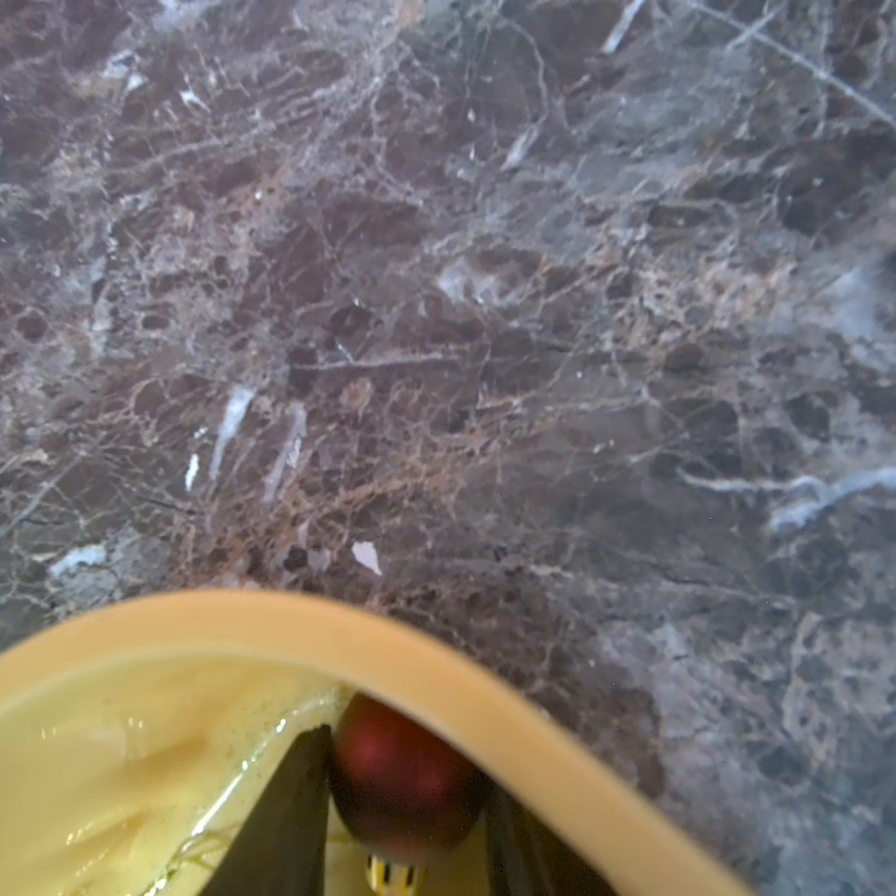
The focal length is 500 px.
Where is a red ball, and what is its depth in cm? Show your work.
Position in the image: (409, 791)
Opposite edges: (333, 748), (466, 834)
Size in pixels = √((466 − 333)² + (834 − 748)²) = 158 px
Physical size ≈ 2.5 cm
Distance = focal length × physical size / size in pixels = 500 × 2.5 / 158 = 7.9 cm
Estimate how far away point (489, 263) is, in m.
0.12
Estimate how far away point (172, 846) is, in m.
0.11
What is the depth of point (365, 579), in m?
0.11
